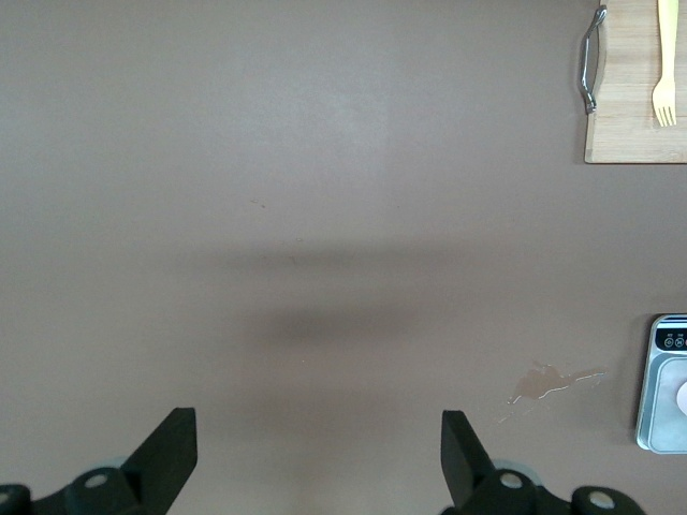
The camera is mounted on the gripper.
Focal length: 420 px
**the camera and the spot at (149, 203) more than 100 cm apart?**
no

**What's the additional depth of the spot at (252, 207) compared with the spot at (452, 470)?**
39.1 cm

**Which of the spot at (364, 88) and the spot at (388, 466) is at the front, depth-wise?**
the spot at (364, 88)

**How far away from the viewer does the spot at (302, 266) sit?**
54.3 cm

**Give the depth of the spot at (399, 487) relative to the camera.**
61.8 cm

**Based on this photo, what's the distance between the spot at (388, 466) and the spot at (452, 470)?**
53.0 cm

